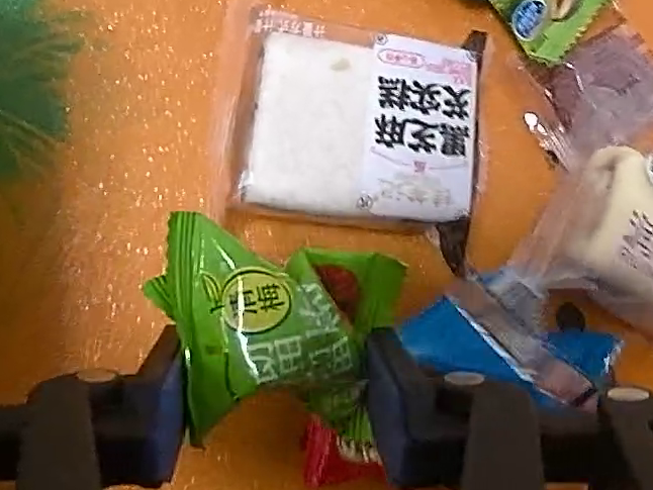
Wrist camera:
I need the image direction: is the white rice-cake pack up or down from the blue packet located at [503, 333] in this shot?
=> Up
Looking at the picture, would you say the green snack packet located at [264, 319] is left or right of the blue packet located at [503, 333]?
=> Left
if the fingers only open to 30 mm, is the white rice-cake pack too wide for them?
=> Yep
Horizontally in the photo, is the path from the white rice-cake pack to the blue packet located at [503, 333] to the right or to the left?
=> Right
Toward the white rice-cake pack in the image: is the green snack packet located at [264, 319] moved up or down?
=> Up
